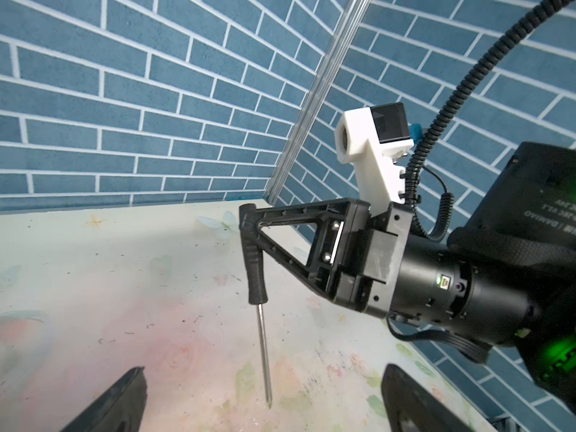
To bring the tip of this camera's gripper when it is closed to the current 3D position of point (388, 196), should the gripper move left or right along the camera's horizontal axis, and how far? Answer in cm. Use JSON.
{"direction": "right", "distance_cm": 7.8}

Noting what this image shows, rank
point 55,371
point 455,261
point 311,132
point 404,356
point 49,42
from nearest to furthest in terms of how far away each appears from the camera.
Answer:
point 455,261, point 55,371, point 49,42, point 404,356, point 311,132

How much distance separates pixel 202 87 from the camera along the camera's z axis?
0.458m

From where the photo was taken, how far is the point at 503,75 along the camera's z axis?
0.478 m

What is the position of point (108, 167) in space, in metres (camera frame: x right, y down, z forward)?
(-0.324, -0.081, 0.410)

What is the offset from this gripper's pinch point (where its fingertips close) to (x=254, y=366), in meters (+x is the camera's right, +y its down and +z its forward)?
(-0.037, 0.141, 0.236)

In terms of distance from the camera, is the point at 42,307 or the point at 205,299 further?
the point at 205,299

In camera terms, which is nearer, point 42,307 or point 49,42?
point 42,307

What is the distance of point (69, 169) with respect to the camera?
36.8 centimetres

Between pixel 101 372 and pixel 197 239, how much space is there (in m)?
0.258

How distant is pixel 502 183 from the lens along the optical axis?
15.8 cm

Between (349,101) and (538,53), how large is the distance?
1.035ft

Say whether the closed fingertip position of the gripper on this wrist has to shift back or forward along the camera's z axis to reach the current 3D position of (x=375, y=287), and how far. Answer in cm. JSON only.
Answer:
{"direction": "forward", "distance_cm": 4.7}

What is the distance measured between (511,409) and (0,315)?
83.7 centimetres

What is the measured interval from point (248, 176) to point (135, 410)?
646 mm

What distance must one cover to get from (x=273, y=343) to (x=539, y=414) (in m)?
0.524

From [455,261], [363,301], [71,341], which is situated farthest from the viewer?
[71,341]

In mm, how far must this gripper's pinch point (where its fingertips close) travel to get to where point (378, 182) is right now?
141

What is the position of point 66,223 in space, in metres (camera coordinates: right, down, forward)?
(-0.351, 0.011, 0.347)

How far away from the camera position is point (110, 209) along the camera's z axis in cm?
41.5

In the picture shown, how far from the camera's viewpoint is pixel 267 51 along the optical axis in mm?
519

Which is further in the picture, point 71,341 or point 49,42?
point 49,42

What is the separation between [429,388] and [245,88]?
0.665 meters

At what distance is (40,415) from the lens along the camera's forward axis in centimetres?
18.6

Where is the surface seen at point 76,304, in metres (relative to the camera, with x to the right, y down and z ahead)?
(-0.265, 0.103, 0.270)

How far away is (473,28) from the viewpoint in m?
0.507

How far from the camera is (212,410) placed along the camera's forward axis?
0.259 m
